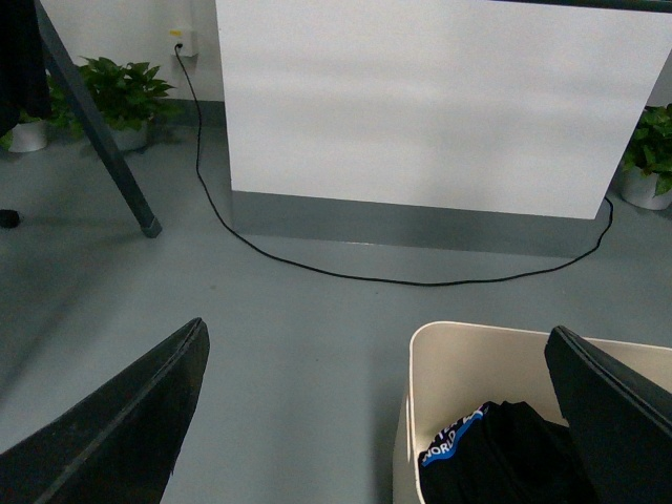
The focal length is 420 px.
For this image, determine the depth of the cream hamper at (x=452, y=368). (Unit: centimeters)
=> 56.2
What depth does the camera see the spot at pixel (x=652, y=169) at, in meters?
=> 1.452
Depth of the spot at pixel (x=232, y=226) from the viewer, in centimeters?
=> 116.1
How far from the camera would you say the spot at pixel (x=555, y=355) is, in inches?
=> 3.8
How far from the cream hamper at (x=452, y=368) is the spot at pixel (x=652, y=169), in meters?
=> 1.381
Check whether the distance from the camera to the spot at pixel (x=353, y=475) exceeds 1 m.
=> No
